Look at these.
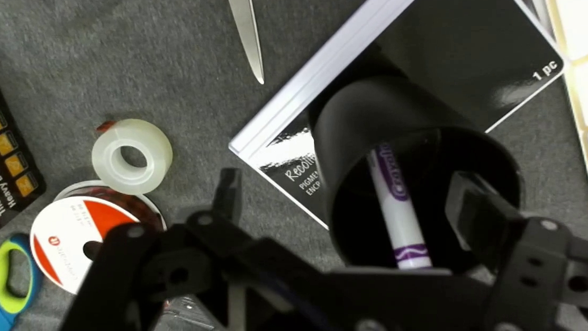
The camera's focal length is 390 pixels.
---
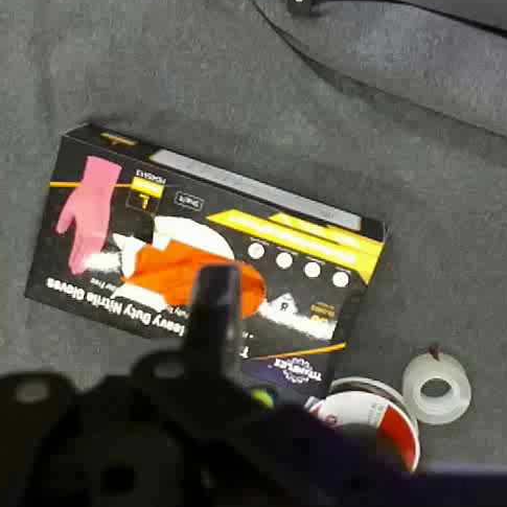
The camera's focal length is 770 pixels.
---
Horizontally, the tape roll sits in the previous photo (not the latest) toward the left.
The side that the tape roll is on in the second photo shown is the right.
